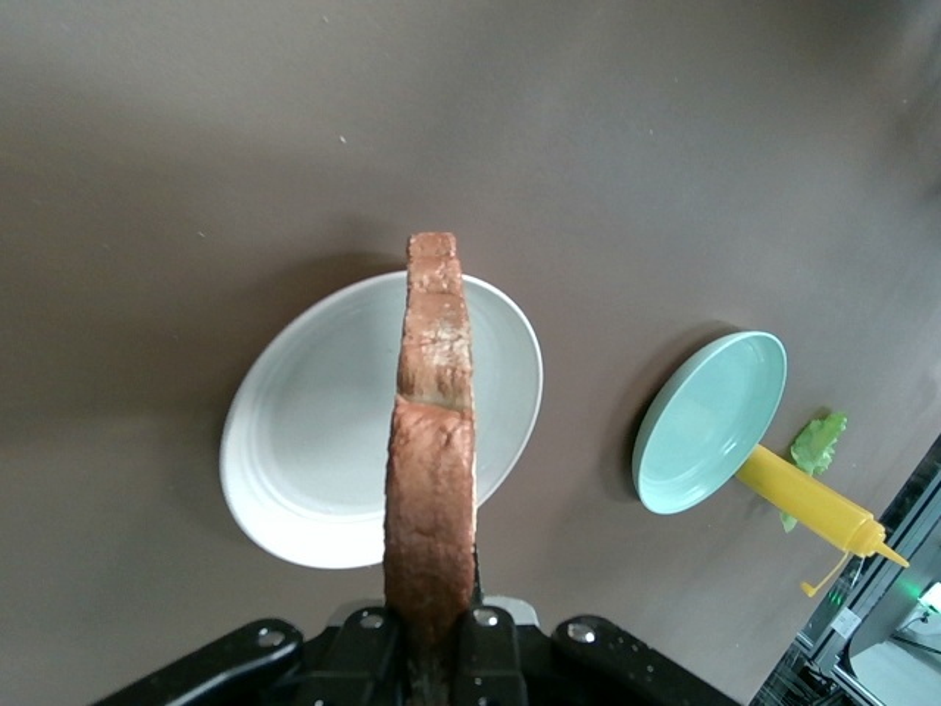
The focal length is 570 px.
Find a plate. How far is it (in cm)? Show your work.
Pixel: (710, 415)
Endpoints: (644, 503), (770, 334)
Size in the image = sqrt((770 - 644)**2 + (503 - 334)**2) = 211 px
Real size ~ 19.2 cm
Distance = focal length * real size / size in the image = 570 * 19.2 / 211 = 51.9 cm
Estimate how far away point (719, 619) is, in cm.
91.0
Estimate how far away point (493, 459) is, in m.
0.40
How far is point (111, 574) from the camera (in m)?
0.30
